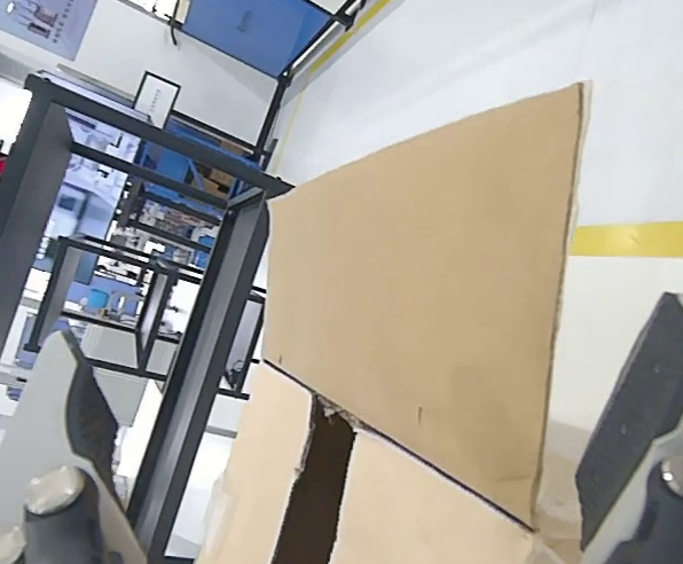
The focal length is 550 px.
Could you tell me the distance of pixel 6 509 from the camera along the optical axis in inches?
3.32

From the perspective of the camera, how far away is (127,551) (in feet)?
0.28

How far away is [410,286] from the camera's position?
0.699 ft

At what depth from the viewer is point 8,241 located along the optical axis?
767mm

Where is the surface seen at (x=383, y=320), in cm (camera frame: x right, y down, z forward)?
(1.7, 1.9, 23.4)

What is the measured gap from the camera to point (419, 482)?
19.8cm

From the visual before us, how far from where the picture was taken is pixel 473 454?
0.17 m

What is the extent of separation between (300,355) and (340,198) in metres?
0.10

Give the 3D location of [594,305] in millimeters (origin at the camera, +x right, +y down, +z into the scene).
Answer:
(164, 20, 350)

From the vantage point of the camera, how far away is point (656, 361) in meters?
0.09

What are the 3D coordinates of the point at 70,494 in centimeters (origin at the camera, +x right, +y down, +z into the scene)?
(-3.8, 3.1, 8.1)

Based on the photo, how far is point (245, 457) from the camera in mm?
386

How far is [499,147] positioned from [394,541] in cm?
14.5

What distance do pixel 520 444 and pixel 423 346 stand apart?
0.06 m

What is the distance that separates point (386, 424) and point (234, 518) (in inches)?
7.69

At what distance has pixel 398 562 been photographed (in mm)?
198
